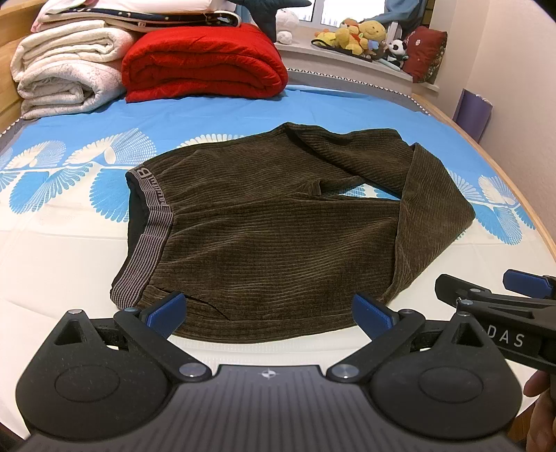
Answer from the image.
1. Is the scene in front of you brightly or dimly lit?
Brightly lit
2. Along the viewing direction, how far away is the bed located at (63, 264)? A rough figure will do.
12 inches
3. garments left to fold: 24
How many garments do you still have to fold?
I still have 24 garments to fold.
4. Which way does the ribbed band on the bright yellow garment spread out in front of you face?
The garment spread out in front of you is dark brown, not bright yellow, and its ribbed band is on the left.
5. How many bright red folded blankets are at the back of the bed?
One
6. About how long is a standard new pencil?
About 19 centimetres
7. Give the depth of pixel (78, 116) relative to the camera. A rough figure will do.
26 inches
